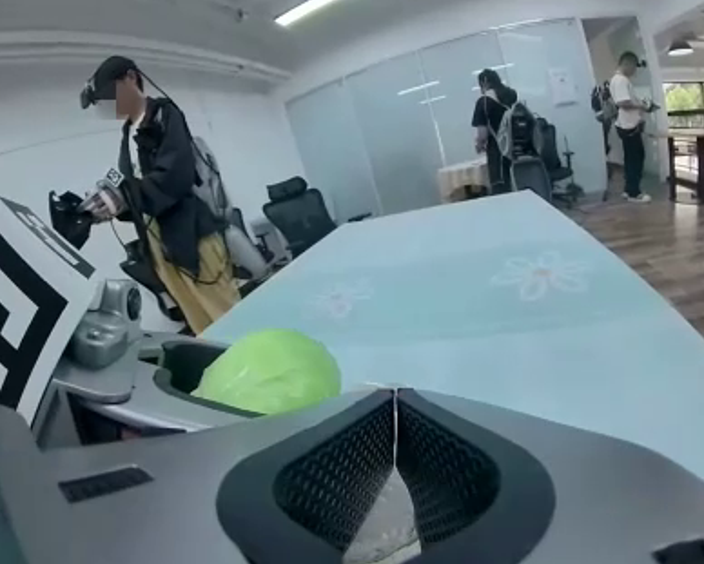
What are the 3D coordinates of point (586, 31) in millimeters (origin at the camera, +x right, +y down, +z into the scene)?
(2815, -3154, 1806)

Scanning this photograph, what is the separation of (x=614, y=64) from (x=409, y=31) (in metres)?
2.848

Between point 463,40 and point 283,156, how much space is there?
278.8 cm

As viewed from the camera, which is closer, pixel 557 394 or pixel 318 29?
pixel 557 394

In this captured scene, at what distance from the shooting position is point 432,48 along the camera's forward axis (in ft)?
8.228

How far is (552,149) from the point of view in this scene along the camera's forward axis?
2253 mm

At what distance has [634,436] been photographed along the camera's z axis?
119 millimetres

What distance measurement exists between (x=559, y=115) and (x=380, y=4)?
2.630 meters

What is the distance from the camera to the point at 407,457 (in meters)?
0.094

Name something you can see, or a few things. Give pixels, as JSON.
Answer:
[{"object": "cabbage", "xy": [265, 372]}]

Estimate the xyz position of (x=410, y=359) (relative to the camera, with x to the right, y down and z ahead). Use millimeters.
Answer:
(64, 89, 301)

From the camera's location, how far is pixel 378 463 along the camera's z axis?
0.092 metres

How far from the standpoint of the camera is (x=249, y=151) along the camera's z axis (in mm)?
3197

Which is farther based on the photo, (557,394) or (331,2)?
(331,2)

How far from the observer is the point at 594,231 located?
176.5 cm

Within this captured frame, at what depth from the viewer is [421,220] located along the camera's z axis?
844 mm

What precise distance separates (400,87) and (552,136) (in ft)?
6.367

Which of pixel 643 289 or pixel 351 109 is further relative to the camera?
pixel 351 109
